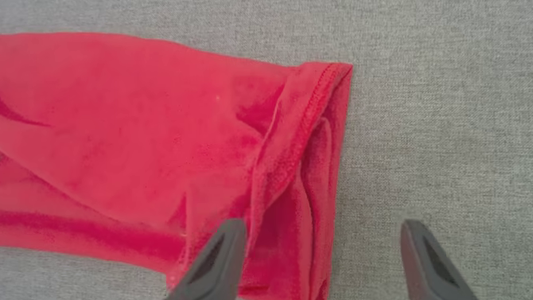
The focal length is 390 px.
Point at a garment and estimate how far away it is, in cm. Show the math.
Position in the image: (76, 143)
Edge pixels: (61, 251), (85, 34)
Span in pixels = sqrt((85 - 61)^2 + (251 - 34)^2) = 218 px
Actual span: about 12.1 cm
Depth = focal length * actual span / span in pixels = 390 * 12.1 / 218 = 21.6 cm
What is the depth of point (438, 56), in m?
0.188
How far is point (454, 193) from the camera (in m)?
0.173
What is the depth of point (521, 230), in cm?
16.5
